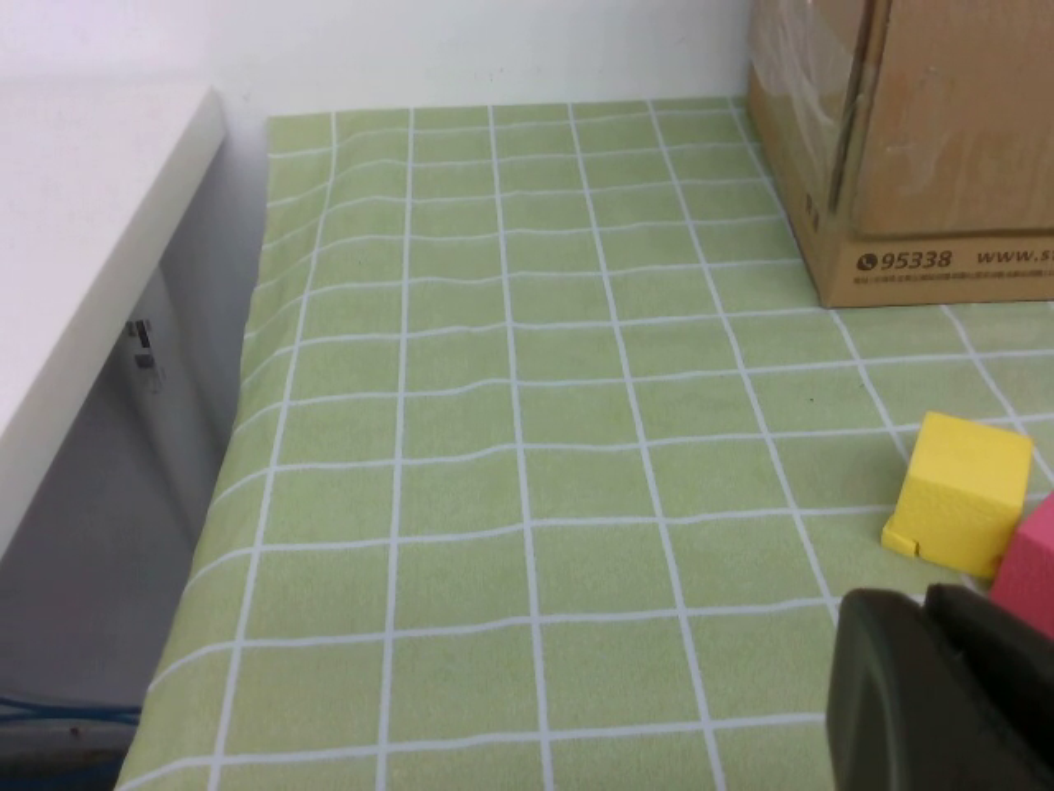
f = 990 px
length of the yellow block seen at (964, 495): 5.0 cm
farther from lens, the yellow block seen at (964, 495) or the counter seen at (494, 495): The counter
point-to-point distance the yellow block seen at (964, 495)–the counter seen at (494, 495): 16.3 cm
